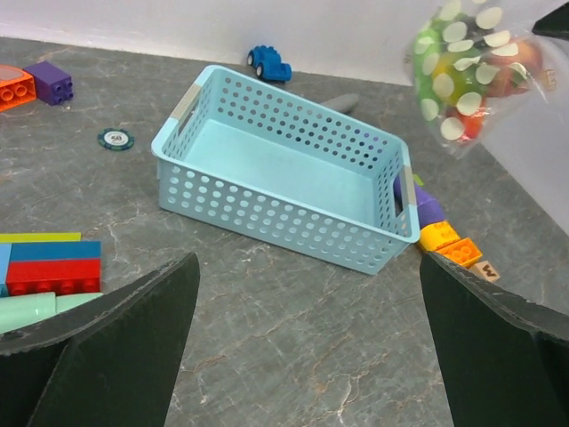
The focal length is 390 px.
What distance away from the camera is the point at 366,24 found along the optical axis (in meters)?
0.775

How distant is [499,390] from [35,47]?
668 mm

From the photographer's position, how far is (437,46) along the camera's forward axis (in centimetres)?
47.4

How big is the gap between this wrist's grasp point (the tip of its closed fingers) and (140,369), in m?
0.069

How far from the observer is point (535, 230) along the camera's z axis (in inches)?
26.26

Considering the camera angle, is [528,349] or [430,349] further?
[430,349]

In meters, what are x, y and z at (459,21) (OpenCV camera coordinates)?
(0.218, -0.239, 0.461)

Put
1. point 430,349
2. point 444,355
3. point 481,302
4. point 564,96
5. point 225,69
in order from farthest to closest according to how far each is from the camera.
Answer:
point 564,96
point 225,69
point 430,349
point 444,355
point 481,302

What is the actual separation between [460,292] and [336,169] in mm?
486

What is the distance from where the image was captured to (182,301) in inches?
5.22

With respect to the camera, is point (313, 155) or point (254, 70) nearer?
point (313, 155)

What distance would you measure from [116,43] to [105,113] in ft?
0.604

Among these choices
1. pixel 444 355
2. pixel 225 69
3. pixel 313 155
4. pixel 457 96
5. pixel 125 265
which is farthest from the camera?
pixel 313 155

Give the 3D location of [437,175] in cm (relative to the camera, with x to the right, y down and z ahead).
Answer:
(28.0, -6.9, 68.1)

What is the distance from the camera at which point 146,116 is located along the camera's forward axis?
536mm

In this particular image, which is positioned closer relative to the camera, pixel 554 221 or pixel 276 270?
pixel 276 270

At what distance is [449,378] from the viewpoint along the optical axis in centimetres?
11.7

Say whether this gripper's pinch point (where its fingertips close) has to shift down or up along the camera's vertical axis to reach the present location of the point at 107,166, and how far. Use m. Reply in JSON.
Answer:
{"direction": "up", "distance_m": 0.073}

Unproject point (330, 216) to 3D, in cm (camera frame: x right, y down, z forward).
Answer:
(4.8, 0.3, 39.3)

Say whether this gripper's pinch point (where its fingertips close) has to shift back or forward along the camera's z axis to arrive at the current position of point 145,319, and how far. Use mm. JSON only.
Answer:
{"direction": "back", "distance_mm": 44}

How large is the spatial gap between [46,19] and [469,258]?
69.0cm

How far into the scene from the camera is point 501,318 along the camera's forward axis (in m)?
0.084

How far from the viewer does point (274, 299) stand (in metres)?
0.405

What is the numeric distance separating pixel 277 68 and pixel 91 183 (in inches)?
15.64

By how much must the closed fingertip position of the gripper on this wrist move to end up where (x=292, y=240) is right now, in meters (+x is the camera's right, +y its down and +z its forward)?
(0.000, 0.012, 0.288)

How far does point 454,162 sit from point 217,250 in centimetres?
53.5

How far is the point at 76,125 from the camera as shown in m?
0.483
